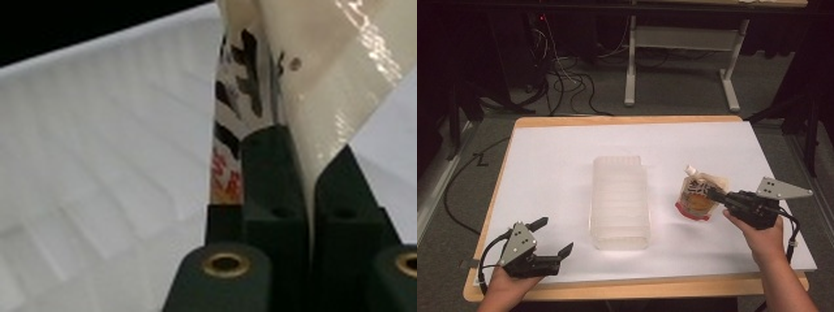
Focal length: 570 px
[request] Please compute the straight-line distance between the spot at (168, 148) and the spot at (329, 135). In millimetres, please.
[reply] 299 millimeters
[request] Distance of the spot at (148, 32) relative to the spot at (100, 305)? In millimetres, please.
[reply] 181 millimeters
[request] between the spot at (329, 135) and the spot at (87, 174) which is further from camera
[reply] The spot at (87, 174)
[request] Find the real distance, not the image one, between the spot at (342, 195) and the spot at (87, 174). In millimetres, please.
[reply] 295 millimeters
